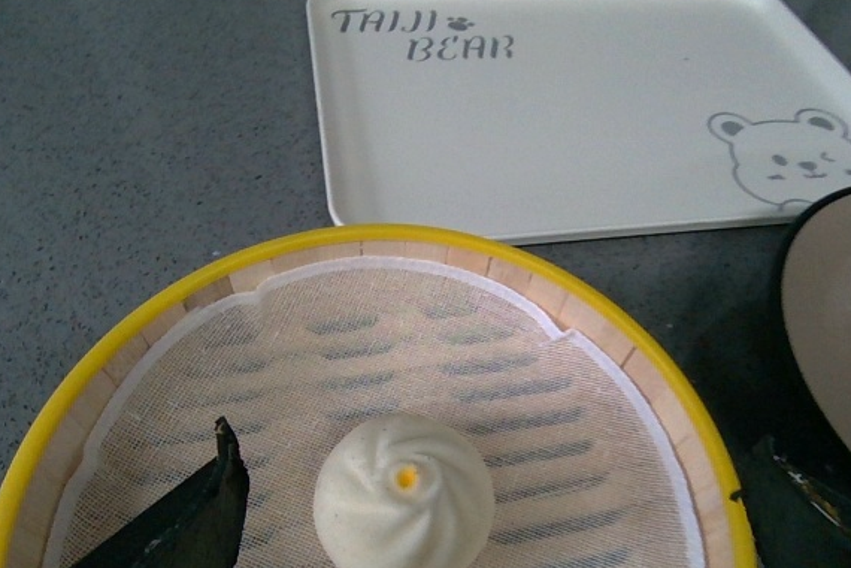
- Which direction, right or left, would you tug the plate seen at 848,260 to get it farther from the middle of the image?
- Right.
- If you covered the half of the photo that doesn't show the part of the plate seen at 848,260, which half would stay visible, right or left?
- Right.
